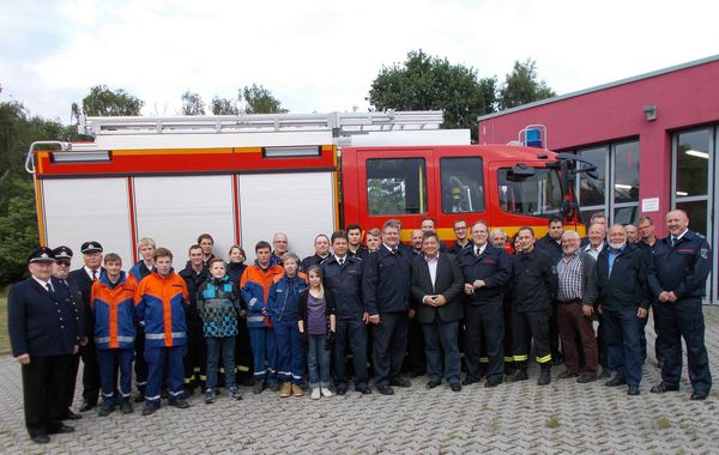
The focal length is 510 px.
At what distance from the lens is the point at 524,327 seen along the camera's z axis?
225 inches

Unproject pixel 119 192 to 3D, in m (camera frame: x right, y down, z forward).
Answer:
(-2.88, -0.42, 6.07)

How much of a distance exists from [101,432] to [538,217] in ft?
18.1

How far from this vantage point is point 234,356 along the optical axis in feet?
18.4

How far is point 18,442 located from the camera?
4562mm

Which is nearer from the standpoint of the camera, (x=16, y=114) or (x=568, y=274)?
(x=568, y=274)

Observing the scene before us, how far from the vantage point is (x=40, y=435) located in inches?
178

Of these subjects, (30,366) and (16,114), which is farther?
(16,114)

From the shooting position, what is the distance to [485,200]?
257 inches

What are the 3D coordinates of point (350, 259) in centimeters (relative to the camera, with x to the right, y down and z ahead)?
(-10, 35, 555)

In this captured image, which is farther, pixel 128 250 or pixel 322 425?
pixel 128 250

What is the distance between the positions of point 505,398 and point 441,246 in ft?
6.09

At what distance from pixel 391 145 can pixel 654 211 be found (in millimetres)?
7417

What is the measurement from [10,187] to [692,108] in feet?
105

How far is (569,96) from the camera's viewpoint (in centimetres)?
1291

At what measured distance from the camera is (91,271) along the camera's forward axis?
17.9 feet

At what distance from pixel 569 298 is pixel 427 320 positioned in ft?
5.26

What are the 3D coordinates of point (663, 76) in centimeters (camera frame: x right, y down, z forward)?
(656, -327, 1092)

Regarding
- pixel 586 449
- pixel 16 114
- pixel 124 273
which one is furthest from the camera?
pixel 16 114

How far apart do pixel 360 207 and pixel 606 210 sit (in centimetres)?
851

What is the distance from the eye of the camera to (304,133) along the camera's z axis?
21.6 ft

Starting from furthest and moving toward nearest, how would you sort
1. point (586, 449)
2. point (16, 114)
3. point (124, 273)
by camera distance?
point (16, 114)
point (124, 273)
point (586, 449)

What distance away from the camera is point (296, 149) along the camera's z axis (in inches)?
249
